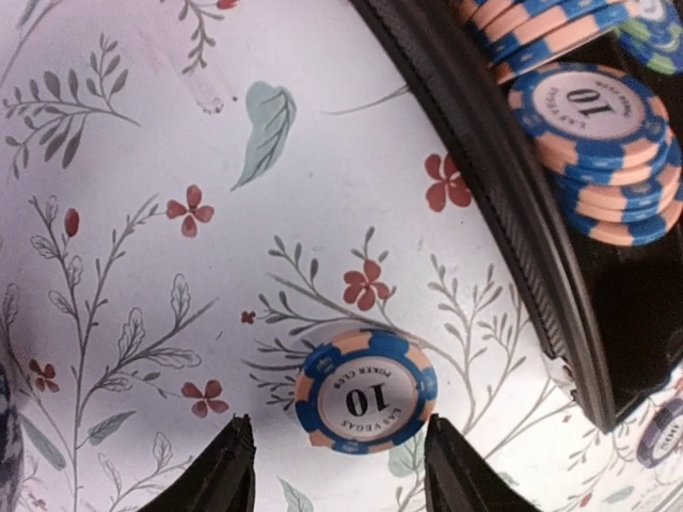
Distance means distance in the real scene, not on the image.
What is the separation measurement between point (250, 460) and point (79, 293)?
2.75 inches

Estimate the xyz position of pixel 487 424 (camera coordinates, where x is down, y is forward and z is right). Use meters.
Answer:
(0.058, 0.106, 0.050)

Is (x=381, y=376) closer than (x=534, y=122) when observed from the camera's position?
No

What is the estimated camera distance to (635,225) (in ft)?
0.202

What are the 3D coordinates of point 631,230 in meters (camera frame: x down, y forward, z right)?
(-0.004, 0.062, 0.064)

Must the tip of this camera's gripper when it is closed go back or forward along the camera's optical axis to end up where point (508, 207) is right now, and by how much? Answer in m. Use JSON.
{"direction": "back", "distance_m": 0.022}

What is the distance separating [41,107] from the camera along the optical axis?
0.078 meters

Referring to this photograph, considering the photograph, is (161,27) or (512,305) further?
(512,305)

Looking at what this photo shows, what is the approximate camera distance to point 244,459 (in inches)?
3.32

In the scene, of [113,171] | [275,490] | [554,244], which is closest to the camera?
[554,244]

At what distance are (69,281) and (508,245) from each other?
0.125 m

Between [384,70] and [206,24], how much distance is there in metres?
0.049

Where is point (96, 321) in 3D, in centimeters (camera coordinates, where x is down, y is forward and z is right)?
(2.1, 9.1, -7.2)

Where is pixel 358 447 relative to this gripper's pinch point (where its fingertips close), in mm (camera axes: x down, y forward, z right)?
(6, 2, 6)

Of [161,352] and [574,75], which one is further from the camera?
[161,352]

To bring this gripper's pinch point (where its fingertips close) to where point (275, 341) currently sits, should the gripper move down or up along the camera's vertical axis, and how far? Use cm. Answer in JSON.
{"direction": "up", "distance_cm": 2.7}

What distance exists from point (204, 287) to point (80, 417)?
0.240ft

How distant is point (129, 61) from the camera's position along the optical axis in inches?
3.12

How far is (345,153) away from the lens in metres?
0.088

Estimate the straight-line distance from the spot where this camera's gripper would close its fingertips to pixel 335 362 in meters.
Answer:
0.023

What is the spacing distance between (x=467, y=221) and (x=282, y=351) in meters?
0.062

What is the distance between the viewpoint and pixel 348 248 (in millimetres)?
93

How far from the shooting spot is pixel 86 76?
0.079 meters

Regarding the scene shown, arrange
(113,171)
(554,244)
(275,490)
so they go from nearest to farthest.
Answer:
1. (554,244)
2. (113,171)
3. (275,490)

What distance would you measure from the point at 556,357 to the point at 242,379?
0.304 feet

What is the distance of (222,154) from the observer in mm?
86

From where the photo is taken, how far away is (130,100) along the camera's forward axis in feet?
0.267
